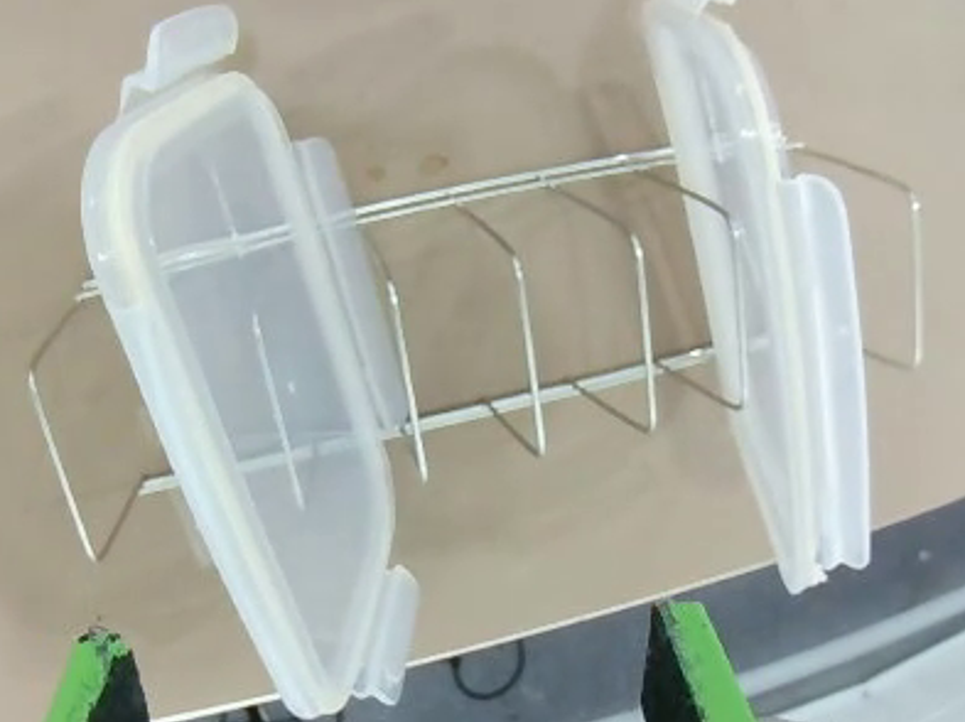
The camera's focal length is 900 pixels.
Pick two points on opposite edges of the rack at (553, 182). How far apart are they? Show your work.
True size: about 9.6 cm
Opposite edges: (530, 173), (574, 397)
Apparent size = sqrt((574 - 530)^2 + (397 - 173)^2) = 228 px
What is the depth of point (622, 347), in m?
0.37
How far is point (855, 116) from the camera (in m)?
0.35
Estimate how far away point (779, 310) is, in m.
0.22
